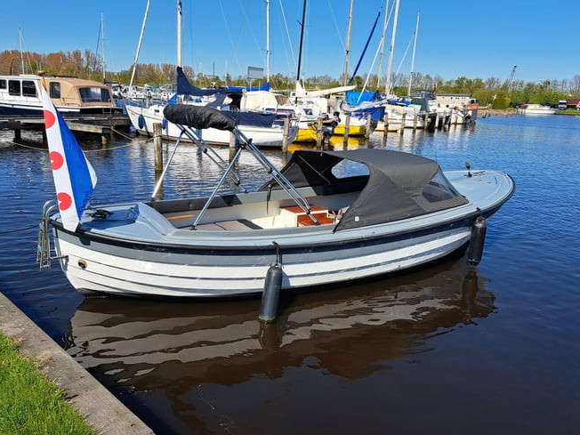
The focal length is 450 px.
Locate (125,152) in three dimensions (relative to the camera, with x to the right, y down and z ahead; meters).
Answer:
(-8.38, -3.32, 22.83)

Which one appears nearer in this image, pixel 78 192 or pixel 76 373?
pixel 76 373

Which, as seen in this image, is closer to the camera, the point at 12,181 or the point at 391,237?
the point at 391,237

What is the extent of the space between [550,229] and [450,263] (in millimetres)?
4856

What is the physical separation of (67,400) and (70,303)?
3.60m

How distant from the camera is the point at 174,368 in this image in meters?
5.70

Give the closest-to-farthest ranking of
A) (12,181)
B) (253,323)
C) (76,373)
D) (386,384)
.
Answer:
(76,373), (386,384), (253,323), (12,181)

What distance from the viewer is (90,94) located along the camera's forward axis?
28958 mm

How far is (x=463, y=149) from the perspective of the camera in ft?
112

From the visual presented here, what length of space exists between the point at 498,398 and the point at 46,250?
6.52 metres

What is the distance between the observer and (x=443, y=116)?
54148 mm

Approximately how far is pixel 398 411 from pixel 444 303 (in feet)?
11.2

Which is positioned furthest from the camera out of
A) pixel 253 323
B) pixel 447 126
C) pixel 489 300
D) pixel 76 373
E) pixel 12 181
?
pixel 447 126

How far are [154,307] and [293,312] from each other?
7.30ft

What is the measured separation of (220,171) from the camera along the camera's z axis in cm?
1963

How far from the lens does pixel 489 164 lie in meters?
26.5

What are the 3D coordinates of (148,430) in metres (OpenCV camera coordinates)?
(-1.15, 1.73, 3.64)

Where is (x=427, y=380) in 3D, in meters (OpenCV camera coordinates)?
(1.75, 2.08, 5.83)

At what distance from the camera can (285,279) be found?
716cm

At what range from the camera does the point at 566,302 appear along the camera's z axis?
27.3 feet

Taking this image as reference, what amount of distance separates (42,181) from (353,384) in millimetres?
13808

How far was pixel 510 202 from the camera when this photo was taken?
16.1m

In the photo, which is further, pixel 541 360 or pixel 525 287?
pixel 525 287
